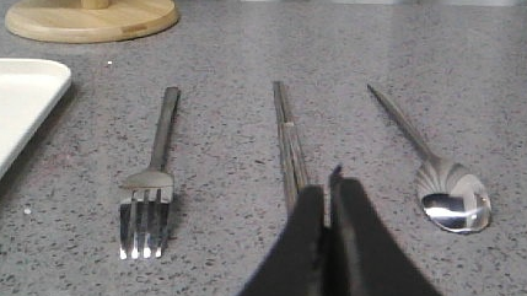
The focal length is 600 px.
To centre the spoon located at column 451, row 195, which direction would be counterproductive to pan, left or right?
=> left
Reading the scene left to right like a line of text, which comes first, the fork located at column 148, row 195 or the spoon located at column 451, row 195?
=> the fork
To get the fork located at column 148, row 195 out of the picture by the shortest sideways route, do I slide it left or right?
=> left
